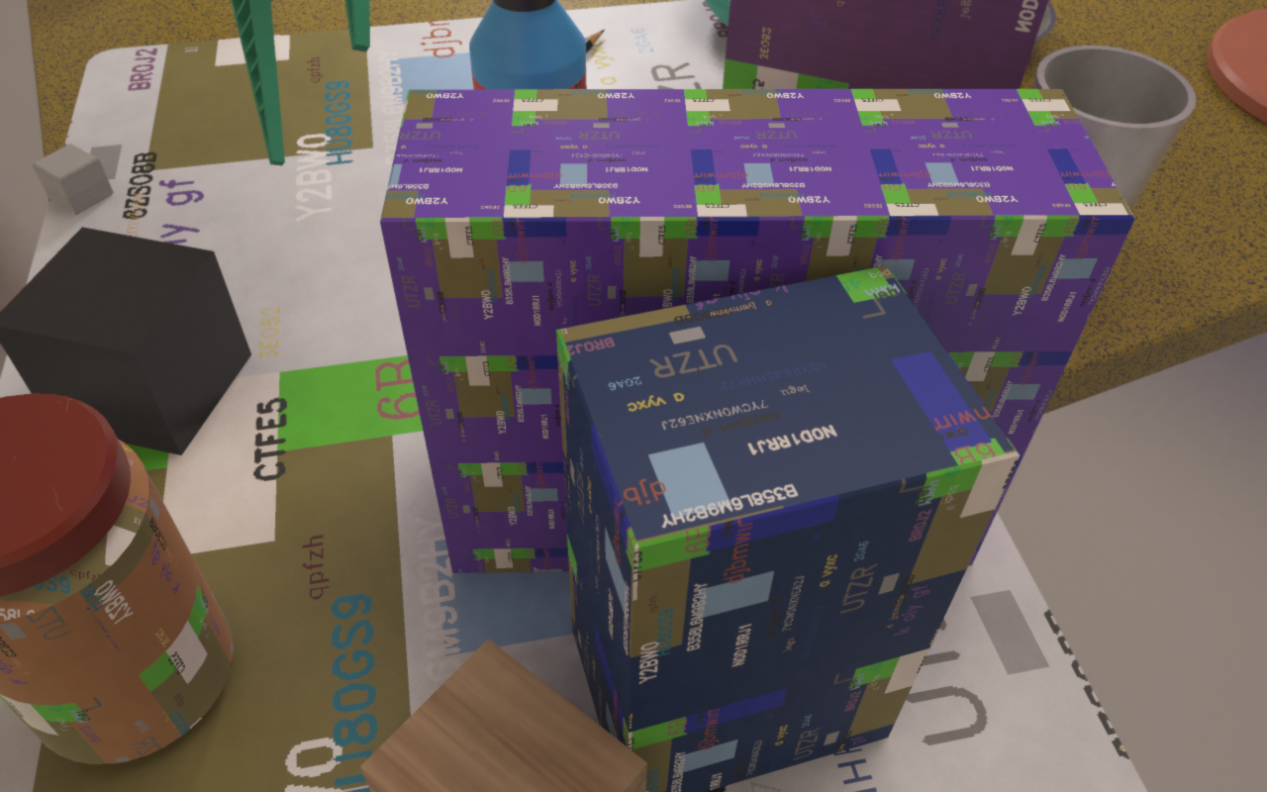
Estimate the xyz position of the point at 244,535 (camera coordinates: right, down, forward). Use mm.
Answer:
(-151, 54, 403)

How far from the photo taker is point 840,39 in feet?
1.719

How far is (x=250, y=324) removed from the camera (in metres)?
0.482

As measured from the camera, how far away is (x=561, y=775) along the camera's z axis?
288mm

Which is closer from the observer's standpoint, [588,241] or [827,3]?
[588,241]

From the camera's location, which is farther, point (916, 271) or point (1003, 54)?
point (1003, 54)

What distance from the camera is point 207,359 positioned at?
43.4 cm

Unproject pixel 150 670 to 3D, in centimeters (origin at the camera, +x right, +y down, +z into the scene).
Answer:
(-14.6, 8.3, 31.5)

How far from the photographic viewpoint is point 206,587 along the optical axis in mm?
345

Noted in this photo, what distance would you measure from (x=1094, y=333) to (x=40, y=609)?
0.439 m

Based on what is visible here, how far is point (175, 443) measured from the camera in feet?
1.388

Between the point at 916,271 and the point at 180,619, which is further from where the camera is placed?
the point at 180,619

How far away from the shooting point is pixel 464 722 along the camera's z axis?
298 mm

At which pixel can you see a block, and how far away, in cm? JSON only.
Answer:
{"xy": [73, 178], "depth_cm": 52.2}

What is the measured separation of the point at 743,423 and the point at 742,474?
0.015 meters

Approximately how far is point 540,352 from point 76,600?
5.59 inches

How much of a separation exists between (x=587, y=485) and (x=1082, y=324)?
15.4 cm

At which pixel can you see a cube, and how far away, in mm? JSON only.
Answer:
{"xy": [130, 335], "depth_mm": 391}

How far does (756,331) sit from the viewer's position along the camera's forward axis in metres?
0.264
